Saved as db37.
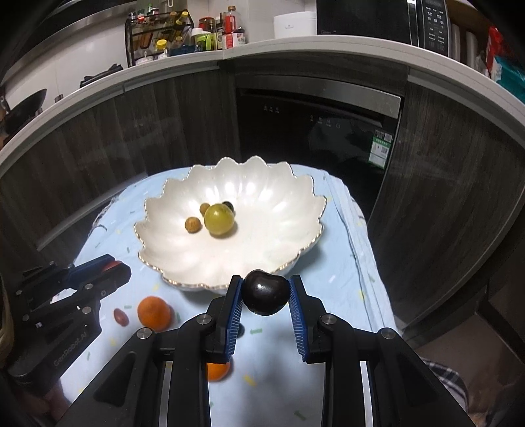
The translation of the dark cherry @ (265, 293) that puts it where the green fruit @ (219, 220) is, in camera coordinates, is 6.8 cm to the left, 4.5 cm up and 18.9 cm forward.
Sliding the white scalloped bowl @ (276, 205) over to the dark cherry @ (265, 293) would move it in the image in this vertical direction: down.
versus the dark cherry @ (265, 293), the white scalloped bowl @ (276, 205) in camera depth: farther
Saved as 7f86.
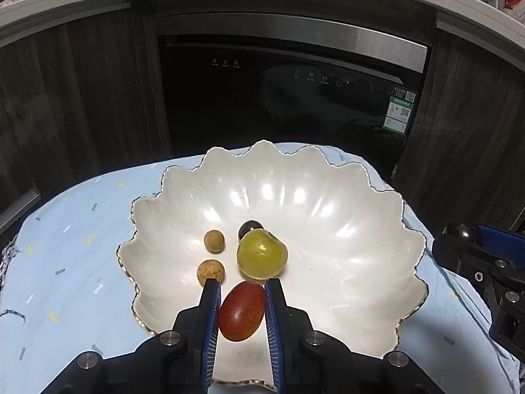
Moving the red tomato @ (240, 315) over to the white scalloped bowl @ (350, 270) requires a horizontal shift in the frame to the right.
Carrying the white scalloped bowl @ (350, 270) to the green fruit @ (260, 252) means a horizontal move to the left in the frame.
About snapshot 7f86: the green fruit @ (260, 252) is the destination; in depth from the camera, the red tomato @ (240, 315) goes farther
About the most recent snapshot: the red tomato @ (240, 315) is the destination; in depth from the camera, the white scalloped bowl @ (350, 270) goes closer
